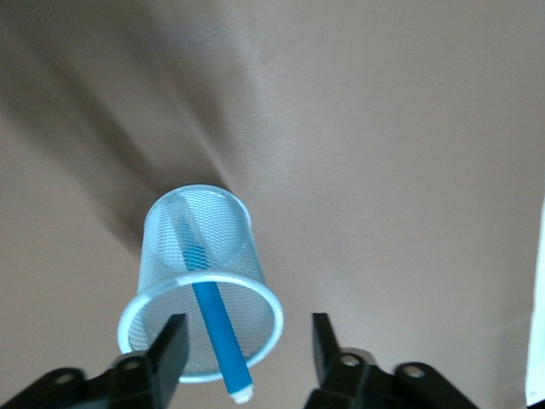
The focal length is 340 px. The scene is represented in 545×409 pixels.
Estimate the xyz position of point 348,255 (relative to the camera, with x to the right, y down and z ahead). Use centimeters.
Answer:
(6.9, 4.7, 31.0)

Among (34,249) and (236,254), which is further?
(34,249)

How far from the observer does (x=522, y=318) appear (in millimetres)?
438

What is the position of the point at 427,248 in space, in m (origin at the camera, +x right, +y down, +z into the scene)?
(0.151, 0.043, 0.329)

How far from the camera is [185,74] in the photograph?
0.663 ft

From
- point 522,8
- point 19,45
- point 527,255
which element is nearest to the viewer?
point 19,45

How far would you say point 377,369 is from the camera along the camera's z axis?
0.115m

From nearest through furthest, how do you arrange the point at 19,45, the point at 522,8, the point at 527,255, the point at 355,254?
the point at 19,45
the point at 522,8
the point at 355,254
the point at 527,255

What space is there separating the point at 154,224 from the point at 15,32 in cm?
12.3

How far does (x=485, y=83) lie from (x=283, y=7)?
0.163 m

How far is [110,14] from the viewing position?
7.04 inches

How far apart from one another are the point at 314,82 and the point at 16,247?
0.235m

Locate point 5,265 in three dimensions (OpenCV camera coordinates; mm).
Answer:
(-191, 44, 240)

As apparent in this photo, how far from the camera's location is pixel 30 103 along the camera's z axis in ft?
0.630

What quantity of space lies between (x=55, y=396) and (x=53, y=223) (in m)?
0.168

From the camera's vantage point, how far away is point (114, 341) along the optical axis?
0.303m

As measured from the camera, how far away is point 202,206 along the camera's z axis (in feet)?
0.720

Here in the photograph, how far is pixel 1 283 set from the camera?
24.7 centimetres

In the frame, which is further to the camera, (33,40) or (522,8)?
(522,8)

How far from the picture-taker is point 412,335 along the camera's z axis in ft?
1.320

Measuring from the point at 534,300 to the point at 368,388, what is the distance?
44.1cm

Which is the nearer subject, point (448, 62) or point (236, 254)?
point (236, 254)

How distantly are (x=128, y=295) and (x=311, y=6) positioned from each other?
0.825ft
